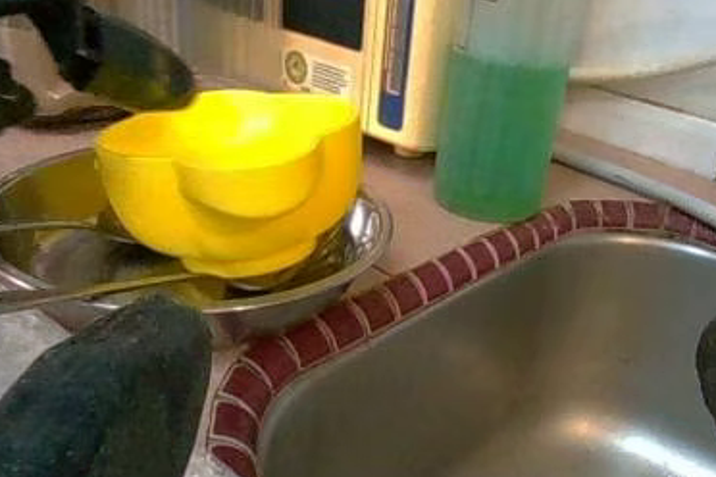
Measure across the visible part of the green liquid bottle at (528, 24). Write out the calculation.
Actual span ≈ 5.5 cm
Opposite edges: (465, 14), (579, 33)
Span in pixels = √((579 − 465)² + (33 − 14)²) = 116 px
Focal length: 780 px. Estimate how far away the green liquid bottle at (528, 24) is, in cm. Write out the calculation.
Depth = focal length × actual span ÷ span in pixels = 780 × 5.5 ÷ 116 = 37.0 cm
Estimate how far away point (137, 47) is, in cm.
27.5
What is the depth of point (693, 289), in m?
0.43
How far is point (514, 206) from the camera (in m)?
0.41
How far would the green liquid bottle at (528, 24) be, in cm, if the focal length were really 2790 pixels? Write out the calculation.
Depth = focal length × actual span ÷ span in pixels = 2790 × 5.5 ÷ 116 = 132.3 cm
